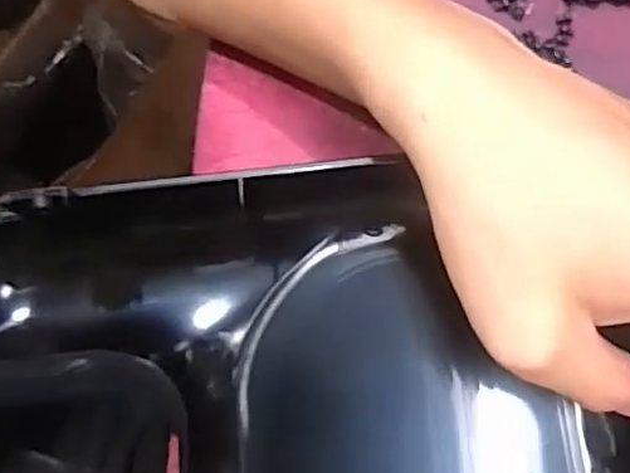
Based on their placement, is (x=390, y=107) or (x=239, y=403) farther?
(x=239, y=403)

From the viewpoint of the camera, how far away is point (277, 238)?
25.6 cm

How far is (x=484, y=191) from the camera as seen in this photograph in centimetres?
17.7

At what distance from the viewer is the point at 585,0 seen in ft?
0.902

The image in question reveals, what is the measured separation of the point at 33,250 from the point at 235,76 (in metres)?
0.091

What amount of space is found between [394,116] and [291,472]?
0.125m

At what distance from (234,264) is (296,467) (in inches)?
2.71

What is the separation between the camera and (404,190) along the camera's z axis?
244 millimetres

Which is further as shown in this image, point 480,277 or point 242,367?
point 242,367

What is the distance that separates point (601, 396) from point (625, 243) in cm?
5.3

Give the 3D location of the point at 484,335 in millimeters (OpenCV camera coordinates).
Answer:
(44, 25, 186)

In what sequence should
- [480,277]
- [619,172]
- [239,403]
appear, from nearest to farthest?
[619,172] → [480,277] → [239,403]

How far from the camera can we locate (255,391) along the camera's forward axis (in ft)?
0.841

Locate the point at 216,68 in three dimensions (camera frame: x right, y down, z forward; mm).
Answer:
(-35, -64, 290)

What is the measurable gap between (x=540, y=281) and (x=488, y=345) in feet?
0.074

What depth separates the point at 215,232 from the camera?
0.255 meters

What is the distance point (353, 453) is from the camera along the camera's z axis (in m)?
0.252

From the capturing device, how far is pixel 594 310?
172 millimetres

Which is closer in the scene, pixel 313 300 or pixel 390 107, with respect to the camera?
pixel 390 107

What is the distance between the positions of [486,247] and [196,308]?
11.4 cm

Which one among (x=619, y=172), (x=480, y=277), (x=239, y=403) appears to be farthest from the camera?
(x=239, y=403)

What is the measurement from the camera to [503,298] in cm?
18.1

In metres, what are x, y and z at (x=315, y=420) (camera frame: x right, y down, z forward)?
(0.002, 0.061, 0.255)
